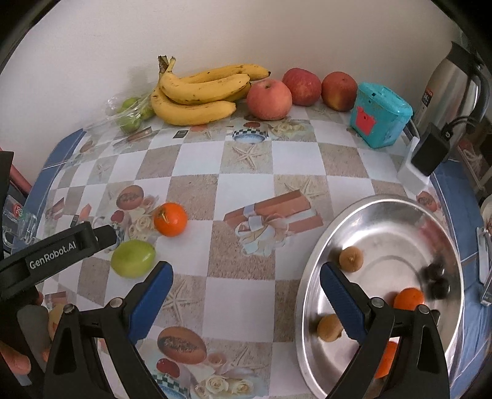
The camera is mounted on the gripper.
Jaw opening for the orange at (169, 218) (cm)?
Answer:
3.5
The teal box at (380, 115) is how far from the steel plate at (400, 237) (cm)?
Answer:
16.7
